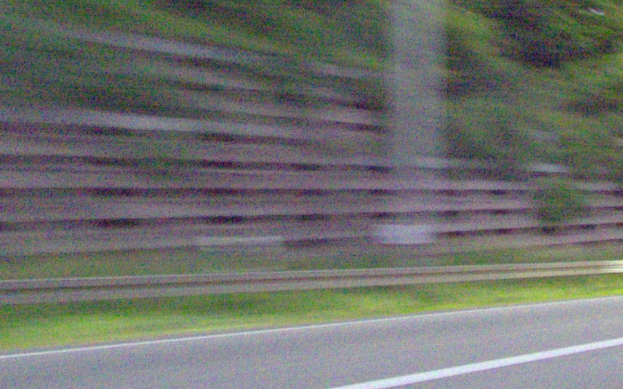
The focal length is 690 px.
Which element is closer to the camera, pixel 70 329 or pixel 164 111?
pixel 70 329

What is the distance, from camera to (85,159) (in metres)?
14.2

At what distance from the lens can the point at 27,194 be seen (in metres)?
13.5

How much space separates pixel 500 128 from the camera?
21.7m

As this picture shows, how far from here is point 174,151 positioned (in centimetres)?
1483

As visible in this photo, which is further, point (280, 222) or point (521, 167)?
point (521, 167)

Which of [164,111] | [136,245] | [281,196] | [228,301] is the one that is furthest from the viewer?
[281,196]

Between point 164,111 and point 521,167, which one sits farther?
point 521,167

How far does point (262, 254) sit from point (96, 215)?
3631 millimetres

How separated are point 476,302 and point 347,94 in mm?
7089

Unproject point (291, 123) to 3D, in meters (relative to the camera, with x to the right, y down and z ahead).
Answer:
(-0.45, -1.64, 16.89)

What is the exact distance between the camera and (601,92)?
88.1 ft

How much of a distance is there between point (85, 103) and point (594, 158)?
1801cm

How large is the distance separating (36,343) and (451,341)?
526cm

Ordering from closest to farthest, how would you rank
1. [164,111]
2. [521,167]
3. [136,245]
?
[136,245] < [164,111] < [521,167]

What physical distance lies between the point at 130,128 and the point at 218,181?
2112 mm

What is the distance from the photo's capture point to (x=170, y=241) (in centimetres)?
1454

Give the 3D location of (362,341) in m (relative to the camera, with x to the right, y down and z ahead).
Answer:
(0.68, 1.88, 9.02)

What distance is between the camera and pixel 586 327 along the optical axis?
10206 mm

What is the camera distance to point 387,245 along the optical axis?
1742 cm

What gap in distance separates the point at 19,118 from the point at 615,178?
20.4 metres

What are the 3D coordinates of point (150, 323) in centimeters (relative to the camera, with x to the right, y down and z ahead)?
(-230, 180, 1004)

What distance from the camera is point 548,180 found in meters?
22.4
